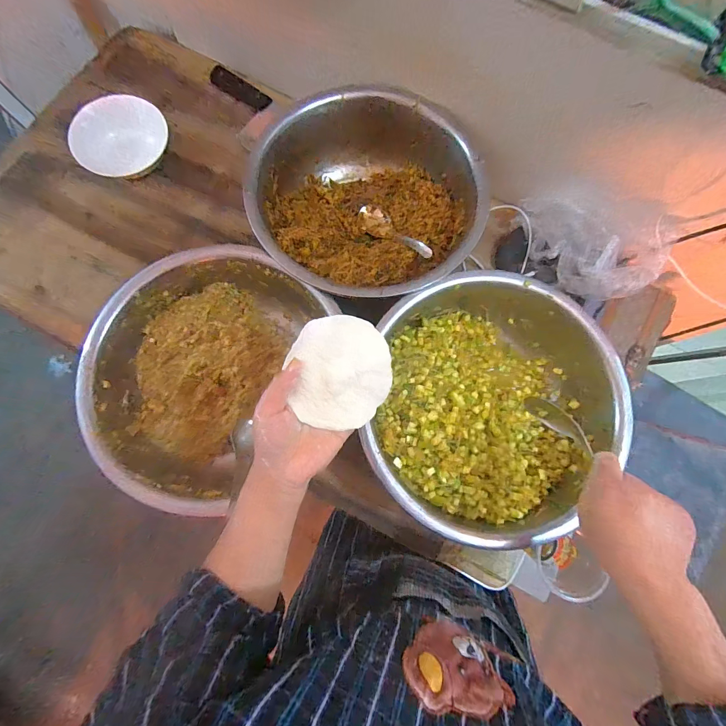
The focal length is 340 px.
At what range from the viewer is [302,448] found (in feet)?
1.042

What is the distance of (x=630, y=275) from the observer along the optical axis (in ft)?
1.650

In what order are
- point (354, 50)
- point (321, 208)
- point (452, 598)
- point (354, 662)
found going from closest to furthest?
1. point (354, 662)
2. point (452, 598)
3. point (321, 208)
4. point (354, 50)

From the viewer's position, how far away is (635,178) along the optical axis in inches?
18.90

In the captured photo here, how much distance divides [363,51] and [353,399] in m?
0.847

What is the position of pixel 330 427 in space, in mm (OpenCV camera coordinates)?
(-31, 63, 333)

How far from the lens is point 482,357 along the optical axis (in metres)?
0.543

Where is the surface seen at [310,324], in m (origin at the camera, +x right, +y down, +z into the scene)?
(-0.049, -0.036, 0.321)

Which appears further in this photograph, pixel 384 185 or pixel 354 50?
pixel 354 50

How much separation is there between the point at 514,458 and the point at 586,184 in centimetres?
42.8

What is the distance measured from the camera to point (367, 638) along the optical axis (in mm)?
258

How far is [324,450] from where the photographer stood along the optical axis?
33.0 centimetres

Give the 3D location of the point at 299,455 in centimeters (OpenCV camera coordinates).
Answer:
(-5.8, 8.5, 31.6)

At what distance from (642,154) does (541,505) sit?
483 millimetres

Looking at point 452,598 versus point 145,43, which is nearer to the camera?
point 452,598

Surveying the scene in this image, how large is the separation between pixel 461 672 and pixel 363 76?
1040mm

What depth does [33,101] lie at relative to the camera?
72.6 centimetres

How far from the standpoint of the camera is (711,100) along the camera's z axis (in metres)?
0.373

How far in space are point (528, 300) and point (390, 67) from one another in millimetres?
665

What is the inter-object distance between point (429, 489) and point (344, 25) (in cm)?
94.0

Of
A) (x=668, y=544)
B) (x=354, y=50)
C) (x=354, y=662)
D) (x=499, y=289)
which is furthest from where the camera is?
(x=354, y=50)

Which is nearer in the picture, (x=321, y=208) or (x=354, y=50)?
(x=321, y=208)

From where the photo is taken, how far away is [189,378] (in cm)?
50.3
